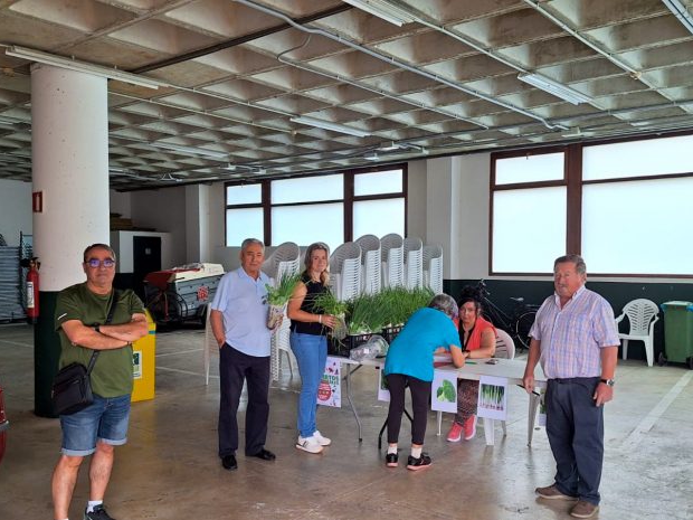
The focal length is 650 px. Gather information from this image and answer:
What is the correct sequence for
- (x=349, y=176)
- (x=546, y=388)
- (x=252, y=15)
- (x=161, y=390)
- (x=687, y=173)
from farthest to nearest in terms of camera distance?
(x=349, y=176), (x=687, y=173), (x=161, y=390), (x=252, y=15), (x=546, y=388)

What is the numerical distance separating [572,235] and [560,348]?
22.2 ft

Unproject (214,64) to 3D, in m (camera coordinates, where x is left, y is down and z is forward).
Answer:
(1.28, -1.89, 6.25)

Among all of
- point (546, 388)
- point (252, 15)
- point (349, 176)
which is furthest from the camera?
point (349, 176)

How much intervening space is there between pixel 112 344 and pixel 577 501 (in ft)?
9.23

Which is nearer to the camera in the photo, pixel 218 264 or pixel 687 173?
pixel 687 173

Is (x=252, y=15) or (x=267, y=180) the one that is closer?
(x=252, y=15)

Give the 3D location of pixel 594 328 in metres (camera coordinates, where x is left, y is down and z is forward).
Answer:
(-1.39, 0.38, 3.61)

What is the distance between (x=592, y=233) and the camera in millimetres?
9875

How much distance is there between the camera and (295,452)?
4807mm

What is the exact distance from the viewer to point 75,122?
18.4ft

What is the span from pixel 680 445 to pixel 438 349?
2.22 metres

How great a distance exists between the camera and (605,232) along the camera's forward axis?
9757 mm

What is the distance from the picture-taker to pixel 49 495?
395 centimetres

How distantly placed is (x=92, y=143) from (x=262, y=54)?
1.74 metres

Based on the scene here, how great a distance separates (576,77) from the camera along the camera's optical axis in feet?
22.3

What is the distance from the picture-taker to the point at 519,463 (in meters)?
4.58

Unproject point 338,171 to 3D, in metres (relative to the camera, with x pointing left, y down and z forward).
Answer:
(0.17, -1.78, 13.03)

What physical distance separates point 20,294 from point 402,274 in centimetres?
884

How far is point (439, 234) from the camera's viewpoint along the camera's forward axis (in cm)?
1117

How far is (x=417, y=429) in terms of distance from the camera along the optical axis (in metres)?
4.31

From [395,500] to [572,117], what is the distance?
20.5 feet

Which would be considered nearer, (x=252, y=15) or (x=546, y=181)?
(x=252, y=15)
